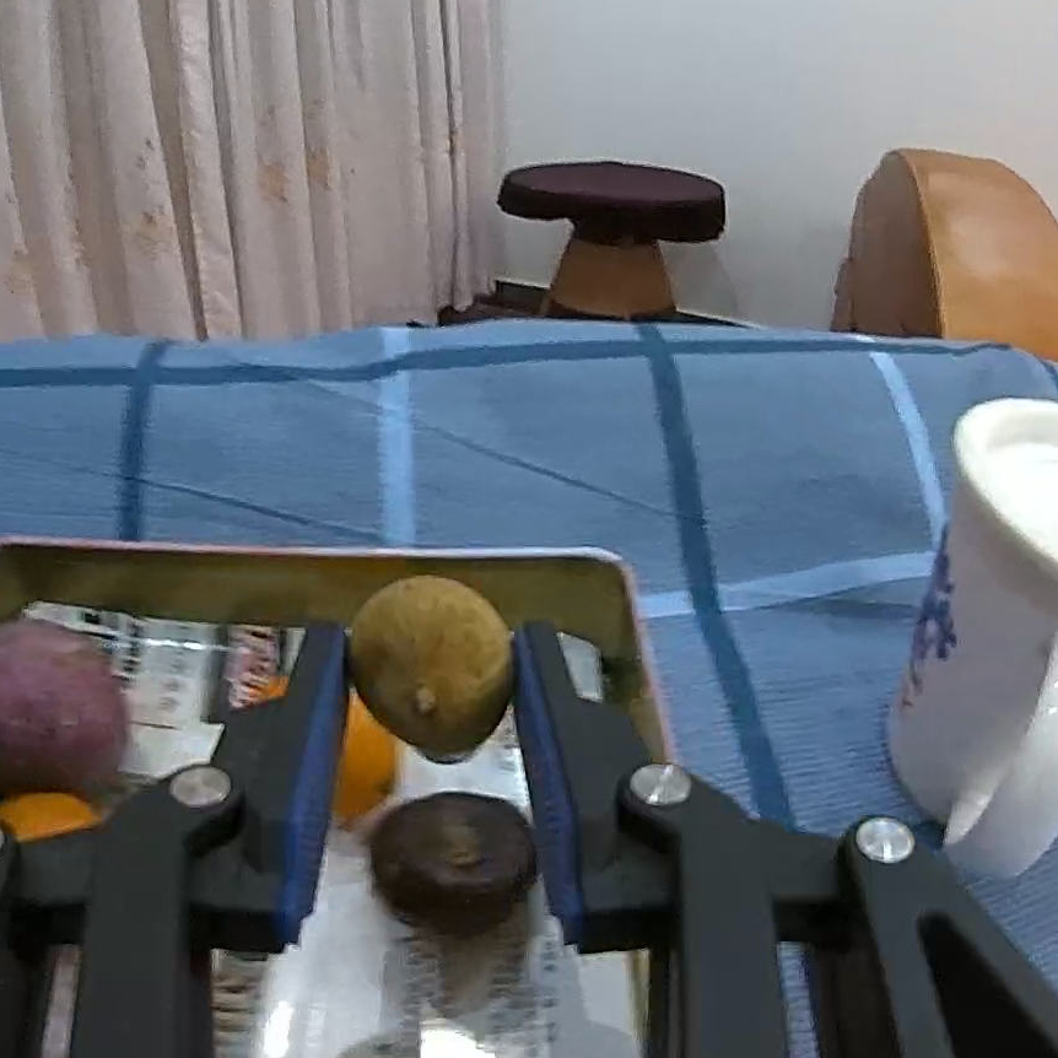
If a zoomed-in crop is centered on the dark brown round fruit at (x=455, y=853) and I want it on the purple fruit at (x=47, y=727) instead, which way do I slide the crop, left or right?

left

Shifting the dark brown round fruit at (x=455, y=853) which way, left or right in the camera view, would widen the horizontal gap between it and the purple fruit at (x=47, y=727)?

right

